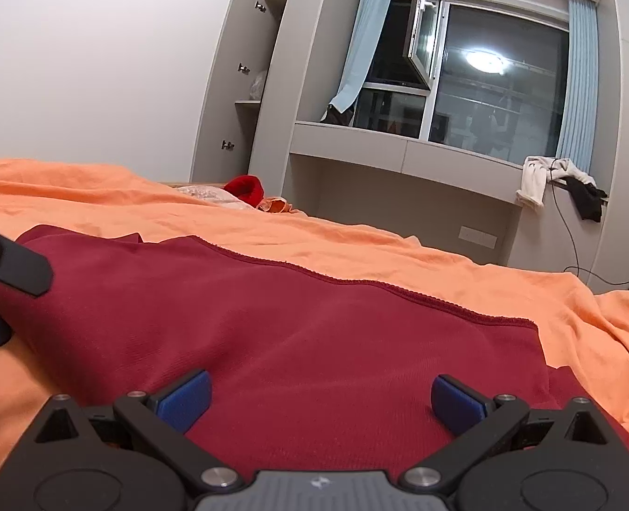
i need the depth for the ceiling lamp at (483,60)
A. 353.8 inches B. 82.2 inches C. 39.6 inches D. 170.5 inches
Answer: B.
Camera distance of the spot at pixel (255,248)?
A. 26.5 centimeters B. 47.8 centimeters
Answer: B.
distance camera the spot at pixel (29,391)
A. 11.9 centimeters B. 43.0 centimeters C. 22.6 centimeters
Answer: A.
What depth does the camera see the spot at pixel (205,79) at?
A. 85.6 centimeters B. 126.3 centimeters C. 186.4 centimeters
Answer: C.
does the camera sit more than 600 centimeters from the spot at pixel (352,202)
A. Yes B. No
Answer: B.
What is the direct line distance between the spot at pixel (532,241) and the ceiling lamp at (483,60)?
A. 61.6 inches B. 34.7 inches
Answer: A.
